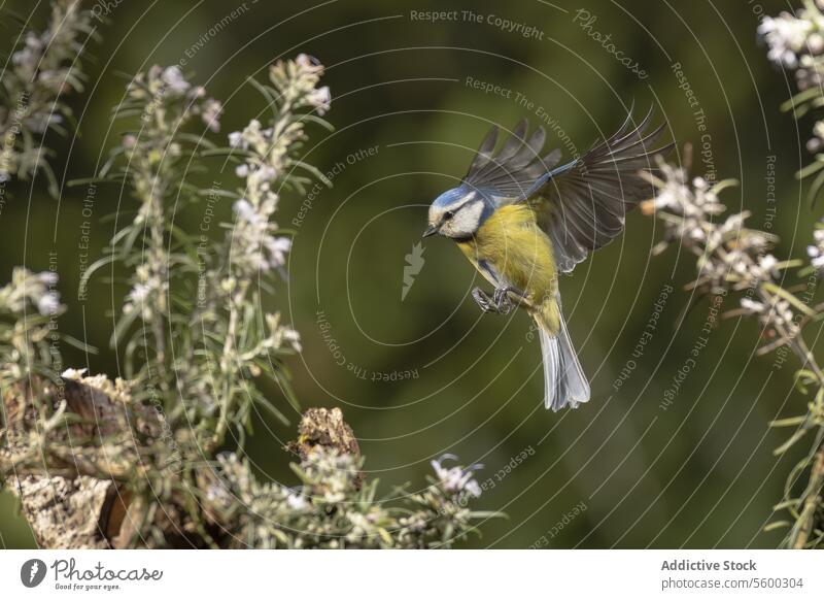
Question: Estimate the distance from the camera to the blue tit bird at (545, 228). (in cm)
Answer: 59.3

